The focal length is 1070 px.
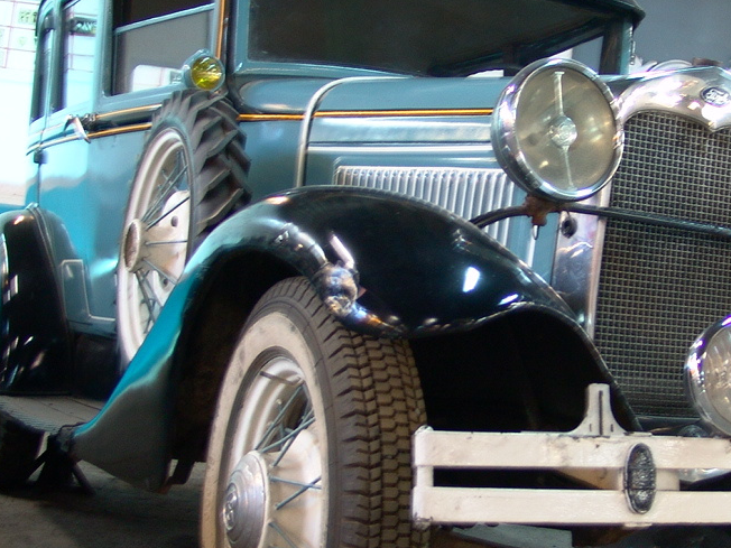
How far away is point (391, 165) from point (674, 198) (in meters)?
0.63

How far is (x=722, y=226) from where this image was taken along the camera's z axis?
1997 millimetres

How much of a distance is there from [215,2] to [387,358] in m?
1.55

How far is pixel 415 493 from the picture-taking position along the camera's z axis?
1.46 metres

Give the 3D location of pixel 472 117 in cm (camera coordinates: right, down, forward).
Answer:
(22, -32, 219)

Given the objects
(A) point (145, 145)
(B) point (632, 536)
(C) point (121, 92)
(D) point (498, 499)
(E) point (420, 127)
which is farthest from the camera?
(C) point (121, 92)

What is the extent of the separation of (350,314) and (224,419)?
1.65 feet

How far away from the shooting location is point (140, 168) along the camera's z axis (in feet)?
9.34

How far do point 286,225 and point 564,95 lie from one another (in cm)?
51

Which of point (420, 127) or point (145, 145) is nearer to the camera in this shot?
point (420, 127)

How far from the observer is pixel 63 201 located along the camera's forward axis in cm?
367

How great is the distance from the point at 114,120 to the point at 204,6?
0.53 metres

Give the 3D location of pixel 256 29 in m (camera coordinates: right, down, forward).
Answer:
(-0.27, -0.62, 2.78)

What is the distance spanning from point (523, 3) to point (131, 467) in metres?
1.63

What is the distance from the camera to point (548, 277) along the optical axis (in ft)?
6.49

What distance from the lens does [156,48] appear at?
10.5 ft

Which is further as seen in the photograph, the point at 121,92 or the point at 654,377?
the point at 121,92

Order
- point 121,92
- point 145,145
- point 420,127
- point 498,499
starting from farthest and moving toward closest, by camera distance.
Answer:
point 121,92 → point 145,145 → point 420,127 → point 498,499

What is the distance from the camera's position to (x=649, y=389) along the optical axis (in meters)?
1.98

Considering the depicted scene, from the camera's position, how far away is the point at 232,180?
97.9 inches

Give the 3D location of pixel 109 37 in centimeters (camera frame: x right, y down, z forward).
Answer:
(-77, -71, 335)

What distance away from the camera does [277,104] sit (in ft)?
8.60

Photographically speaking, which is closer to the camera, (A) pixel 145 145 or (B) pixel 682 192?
(B) pixel 682 192
